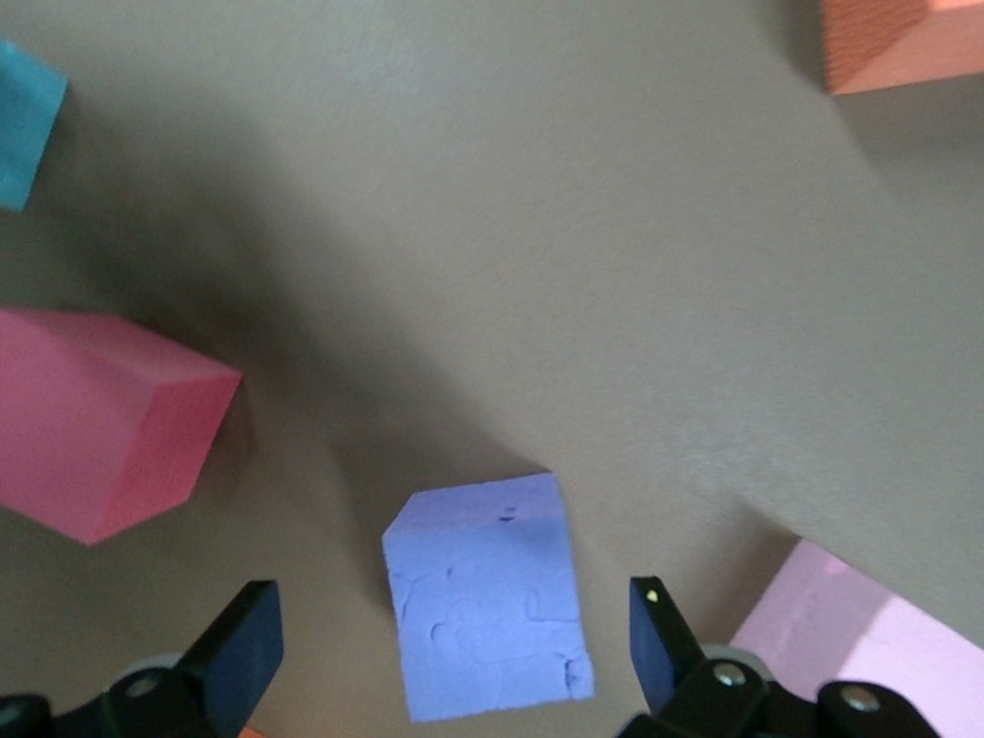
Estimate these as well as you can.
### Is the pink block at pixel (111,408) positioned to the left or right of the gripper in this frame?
Left, I think.

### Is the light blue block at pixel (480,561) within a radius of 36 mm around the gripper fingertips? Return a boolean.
True

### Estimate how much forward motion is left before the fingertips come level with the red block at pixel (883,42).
The red block at pixel (883,42): 5.7 cm.

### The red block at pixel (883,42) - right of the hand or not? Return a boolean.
True

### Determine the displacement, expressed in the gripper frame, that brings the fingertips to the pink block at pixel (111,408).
It's 10.9 cm left, 4.5 cm up and 2.7 cm forward.

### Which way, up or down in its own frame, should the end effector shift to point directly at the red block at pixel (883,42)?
For pointing at the red block at pixel (883,42), the required vertical shift in the gripper frame is up.

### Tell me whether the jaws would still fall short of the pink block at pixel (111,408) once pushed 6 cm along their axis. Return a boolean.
False

